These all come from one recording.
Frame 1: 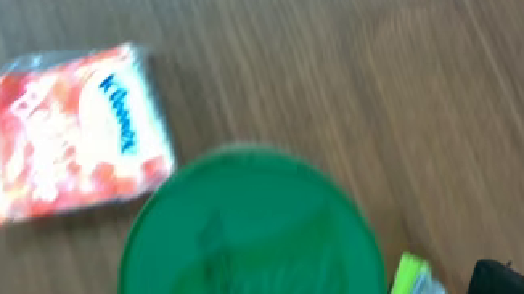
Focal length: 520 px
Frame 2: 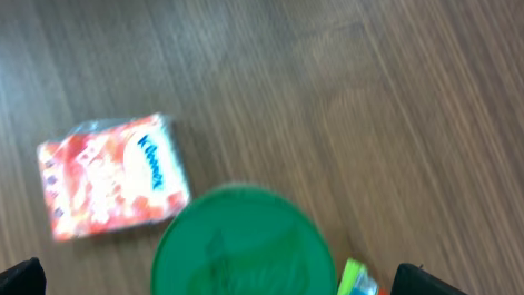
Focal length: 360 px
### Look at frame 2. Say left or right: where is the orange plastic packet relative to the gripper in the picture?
left

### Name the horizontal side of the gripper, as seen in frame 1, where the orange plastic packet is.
left

